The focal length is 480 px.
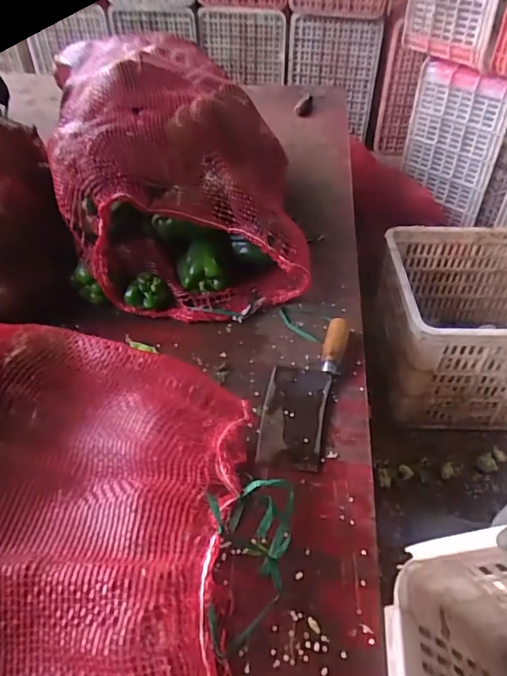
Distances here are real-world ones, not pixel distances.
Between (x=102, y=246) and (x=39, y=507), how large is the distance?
0.46 meters

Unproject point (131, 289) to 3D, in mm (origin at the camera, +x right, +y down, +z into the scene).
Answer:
(-208, -83, 831)

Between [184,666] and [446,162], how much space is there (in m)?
1.67

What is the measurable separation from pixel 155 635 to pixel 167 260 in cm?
65.7

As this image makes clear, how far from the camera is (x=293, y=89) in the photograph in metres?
1.80

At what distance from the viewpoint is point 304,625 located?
0.48m

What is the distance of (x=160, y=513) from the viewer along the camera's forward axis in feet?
1.47

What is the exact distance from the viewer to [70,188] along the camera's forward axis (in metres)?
0.78

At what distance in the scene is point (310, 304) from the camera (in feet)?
2.86

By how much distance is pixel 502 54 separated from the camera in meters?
1.40

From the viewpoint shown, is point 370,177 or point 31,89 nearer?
point 370,177

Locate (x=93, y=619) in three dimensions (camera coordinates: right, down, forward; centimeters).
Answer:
(-12.4, 21.7, 37.6)

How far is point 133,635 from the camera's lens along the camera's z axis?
14.17 inches

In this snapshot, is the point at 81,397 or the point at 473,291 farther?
the point at 473,291

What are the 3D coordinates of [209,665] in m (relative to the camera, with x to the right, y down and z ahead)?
(-0.033, 0.245, 0.365)

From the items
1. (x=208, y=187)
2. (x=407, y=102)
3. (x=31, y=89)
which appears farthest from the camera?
(x=407, y=102)

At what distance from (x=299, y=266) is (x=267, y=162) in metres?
0.29

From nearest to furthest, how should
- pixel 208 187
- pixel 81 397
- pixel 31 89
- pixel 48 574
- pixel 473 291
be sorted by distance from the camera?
pixel 48 574
pixel 81 397
pixel 208 187
pixel 473 291
pixel 31 89

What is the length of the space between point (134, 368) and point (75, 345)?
0.09 metres

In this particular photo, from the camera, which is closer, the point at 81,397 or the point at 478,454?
the point at 81,397

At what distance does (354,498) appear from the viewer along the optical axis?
585 millimetres

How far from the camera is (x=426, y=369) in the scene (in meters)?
1.01

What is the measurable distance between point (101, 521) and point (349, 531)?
0.908ft
